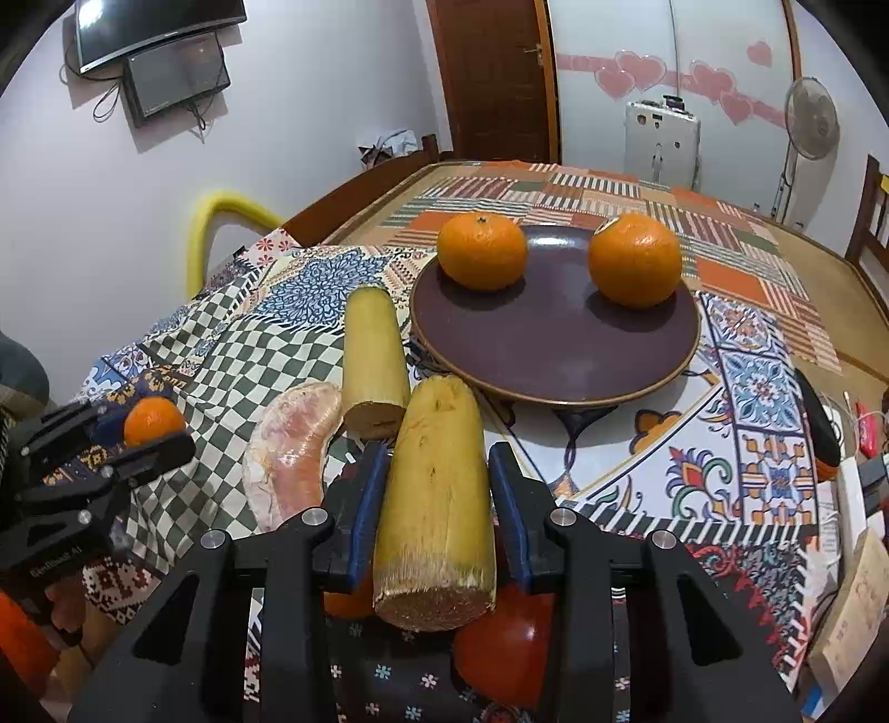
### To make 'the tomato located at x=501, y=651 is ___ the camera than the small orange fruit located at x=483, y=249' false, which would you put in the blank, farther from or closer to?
Farther from.

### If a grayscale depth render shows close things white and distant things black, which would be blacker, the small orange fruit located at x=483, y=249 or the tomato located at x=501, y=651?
The small orange fruit.

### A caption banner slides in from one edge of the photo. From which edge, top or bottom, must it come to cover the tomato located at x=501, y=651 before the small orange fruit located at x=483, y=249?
Bottom.

